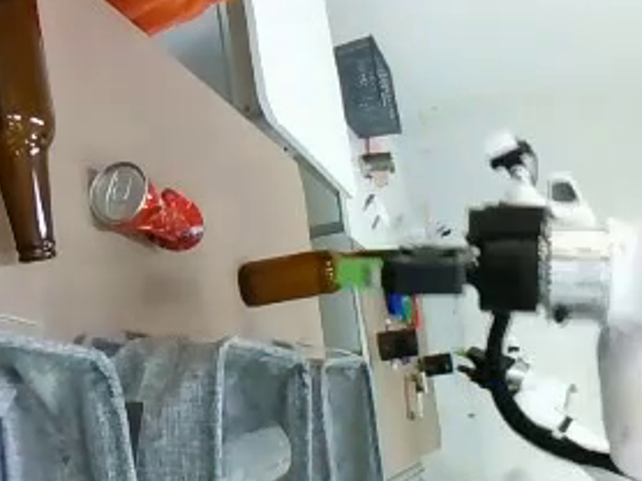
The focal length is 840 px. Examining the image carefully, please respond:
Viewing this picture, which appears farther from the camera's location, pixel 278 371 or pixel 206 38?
pixel 206 38

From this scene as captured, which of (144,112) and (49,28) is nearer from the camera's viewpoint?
(49,28)

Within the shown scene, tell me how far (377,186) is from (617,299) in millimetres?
1902

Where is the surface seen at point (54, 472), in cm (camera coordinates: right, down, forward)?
(-16.8, 14.7, 49.6)

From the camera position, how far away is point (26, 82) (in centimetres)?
51.3

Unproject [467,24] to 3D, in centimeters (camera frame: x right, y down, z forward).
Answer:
(60.3, -87.2, 328.2)

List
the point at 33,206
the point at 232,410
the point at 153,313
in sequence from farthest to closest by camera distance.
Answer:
the point at 232,410
the point at 153,313
the point at 33,206

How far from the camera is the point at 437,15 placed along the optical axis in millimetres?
3222

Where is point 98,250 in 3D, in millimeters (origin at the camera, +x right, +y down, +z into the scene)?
(-180, 7, 660)

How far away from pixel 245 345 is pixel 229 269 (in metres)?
0.345

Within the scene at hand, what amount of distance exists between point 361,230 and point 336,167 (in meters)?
0.589

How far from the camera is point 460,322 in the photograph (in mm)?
3735

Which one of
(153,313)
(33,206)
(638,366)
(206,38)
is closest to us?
(33,206)

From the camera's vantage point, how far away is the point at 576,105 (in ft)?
12.355

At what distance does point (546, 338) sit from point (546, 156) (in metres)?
0.832

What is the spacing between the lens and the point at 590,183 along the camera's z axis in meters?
3.709

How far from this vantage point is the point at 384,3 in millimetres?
3133

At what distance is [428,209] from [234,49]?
265.2 centimetres

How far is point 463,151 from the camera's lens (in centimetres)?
387.7

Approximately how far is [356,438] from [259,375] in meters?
0.390

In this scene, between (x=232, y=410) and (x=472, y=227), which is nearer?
(x=472, y=227)

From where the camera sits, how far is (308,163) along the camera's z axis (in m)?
1.543

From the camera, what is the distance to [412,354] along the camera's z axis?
251.0cm
